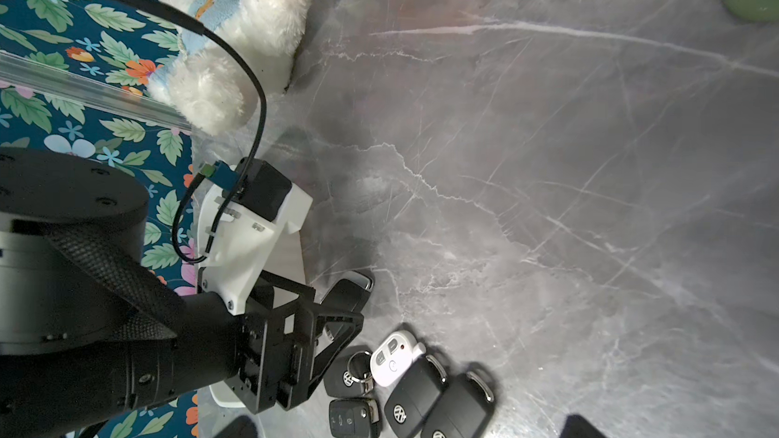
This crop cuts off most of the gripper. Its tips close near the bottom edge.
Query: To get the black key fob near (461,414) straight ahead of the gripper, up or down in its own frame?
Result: down
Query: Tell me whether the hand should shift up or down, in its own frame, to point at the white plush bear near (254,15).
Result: up
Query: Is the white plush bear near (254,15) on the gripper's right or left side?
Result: left
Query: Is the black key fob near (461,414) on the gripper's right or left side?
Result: right
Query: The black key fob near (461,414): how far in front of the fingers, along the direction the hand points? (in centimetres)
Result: 8.0 cm
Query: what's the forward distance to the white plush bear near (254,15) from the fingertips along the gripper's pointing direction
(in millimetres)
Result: 289 mm
